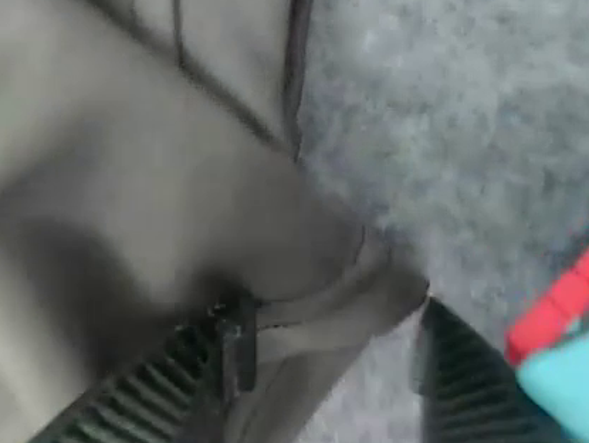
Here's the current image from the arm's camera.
(1) At what distance from the camera does pixel x=470, y=50 appear? No need to be exact.
Solution: Its depth is about 119 mm.
(2) need distance pixel x=273, y=277 to pixel x=442, y=205
No need to be exact.
Solution: roughly 38 mm
(3) What depth does the camera see pixel x=142, y=10 at? No need to be exact.
Solution: Estimated at 116 mm.
(4) I want to know how far pixel x=263, y=426 is from pixel x=111, y=392. No need to be exact.
Solution: That's roughly 53 mm.
(5) Work out how far pixel x=111, y=392 is from the camera's viewpoint. No need to be exact.
Solution: Around 101 mm.
(6) Quick one: depth of pixel x=273, y=277? No need to be exact.
Solution: About 132 mm.
(7) What's the distance from my viewpoint to pixel x=442, y=205? No need to be exact.
Solution: It's roughly 132 mm from the lens.
(8) How far is pixel x=537, y=200 from where the picture was taken? No need to be exact.
Solution: Around 131 mm.
